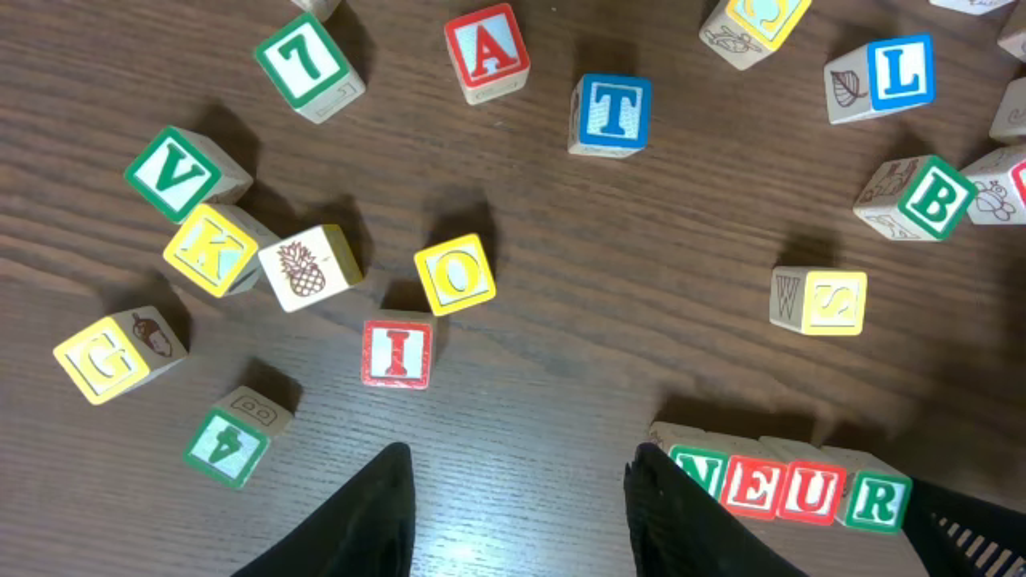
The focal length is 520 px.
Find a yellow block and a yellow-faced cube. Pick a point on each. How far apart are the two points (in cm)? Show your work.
Yellow block: at (101, 361), depth ≈ 22.3 cm
Yellow-faced cube: at (454, 271), depth ≈ 22.8 cm
Offset in the image plane ≈ 15.7 cm
Depth offset = 22.8 - 22.3 = 0.5 cm
Distance = sqrt(offset in the image plane^2 + depth offset^2) = sqrt(15.7^2 + 0.5^2) = 15.7 cm
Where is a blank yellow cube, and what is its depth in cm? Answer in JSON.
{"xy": [212, 249], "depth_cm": 22.0}
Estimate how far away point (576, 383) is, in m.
0.269
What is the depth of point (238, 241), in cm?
22.0
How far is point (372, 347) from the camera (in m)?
0.230
